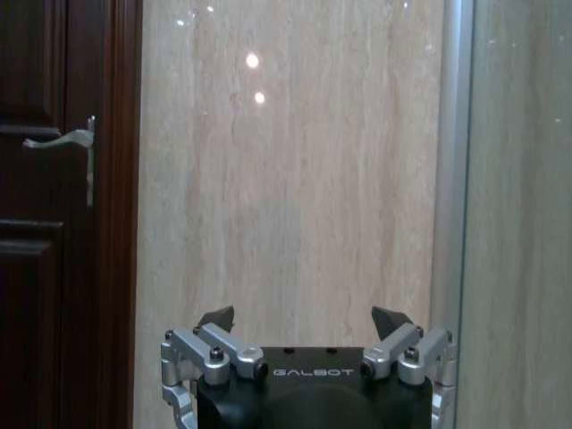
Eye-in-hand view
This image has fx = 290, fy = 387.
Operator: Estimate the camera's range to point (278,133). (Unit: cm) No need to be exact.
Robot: 49
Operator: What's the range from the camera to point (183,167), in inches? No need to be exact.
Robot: 19
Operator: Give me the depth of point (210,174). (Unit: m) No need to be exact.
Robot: 0.48
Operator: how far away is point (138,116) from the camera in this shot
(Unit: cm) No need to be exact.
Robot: 47
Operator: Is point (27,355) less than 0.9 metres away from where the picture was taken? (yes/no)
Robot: Yes.
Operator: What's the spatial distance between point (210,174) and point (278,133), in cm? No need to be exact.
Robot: 13
